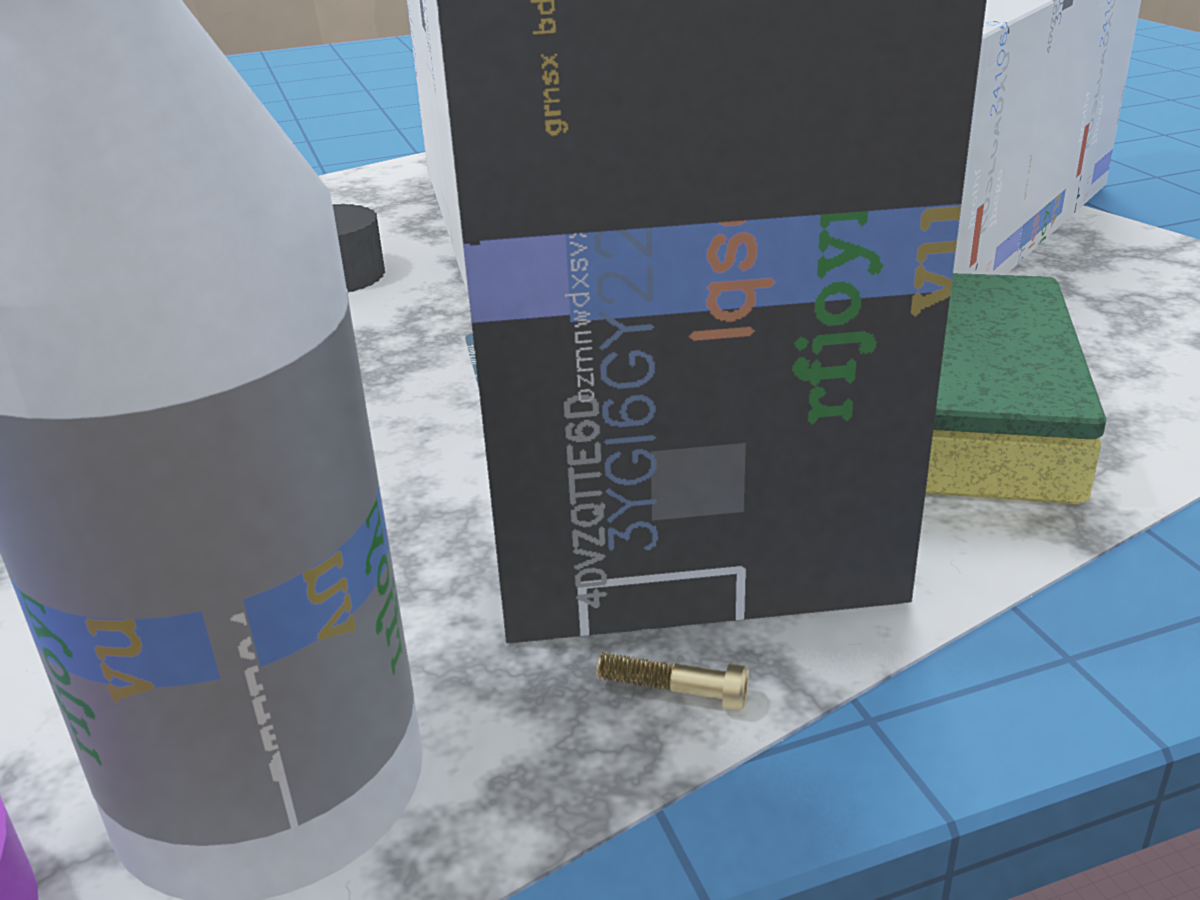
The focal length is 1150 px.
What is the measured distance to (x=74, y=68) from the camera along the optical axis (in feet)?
0.469

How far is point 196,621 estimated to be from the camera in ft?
0.561

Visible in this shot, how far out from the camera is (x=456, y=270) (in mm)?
450

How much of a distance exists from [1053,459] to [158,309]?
0.728 feet

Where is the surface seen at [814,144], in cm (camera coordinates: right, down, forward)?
(3.8, -5.5, 20.6)

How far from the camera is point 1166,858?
117.3cm

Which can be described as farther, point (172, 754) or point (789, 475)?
point (789, 475)

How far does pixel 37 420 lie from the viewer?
0.152 metres

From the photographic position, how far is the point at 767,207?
0.212 metres

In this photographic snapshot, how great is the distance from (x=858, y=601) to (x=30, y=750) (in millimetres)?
179

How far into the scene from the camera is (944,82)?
0.667 ft

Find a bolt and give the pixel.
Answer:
(678, 678)

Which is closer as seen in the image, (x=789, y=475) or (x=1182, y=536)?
(x=789, y=475)

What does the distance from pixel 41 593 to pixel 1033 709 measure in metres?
0.186

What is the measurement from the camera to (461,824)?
215 mm

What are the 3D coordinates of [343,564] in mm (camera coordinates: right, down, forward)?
(-41, 18, 184)

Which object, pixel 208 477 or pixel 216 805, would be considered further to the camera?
pixel 216 805

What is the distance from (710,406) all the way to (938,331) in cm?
4.7
